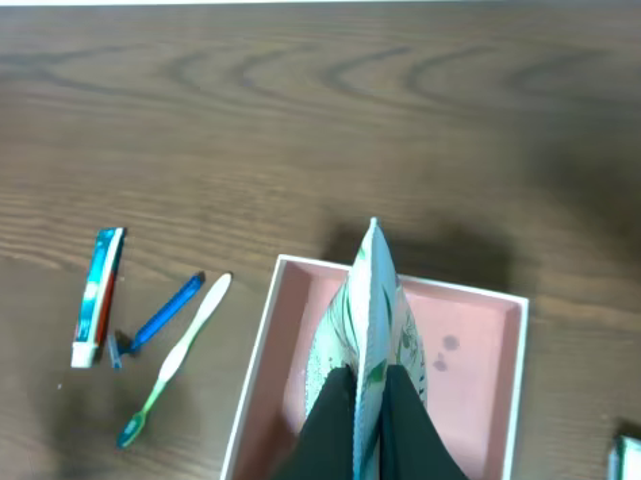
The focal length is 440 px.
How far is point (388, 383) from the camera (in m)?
0.090
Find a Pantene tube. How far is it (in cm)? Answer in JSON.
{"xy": [110, 235], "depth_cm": 46.7}
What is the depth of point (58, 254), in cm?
48.0
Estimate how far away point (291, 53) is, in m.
0.502
